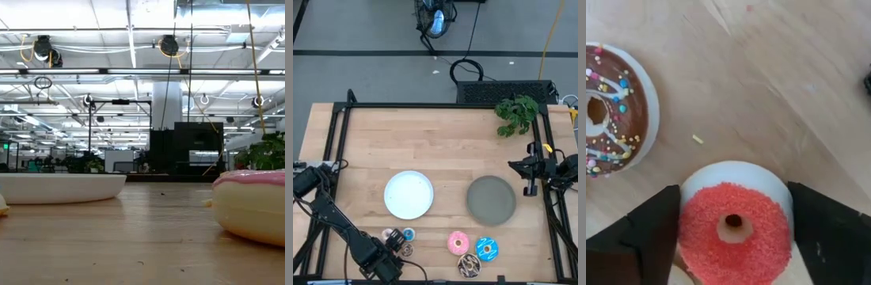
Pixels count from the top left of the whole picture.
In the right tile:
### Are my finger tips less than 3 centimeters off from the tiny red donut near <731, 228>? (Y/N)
Y

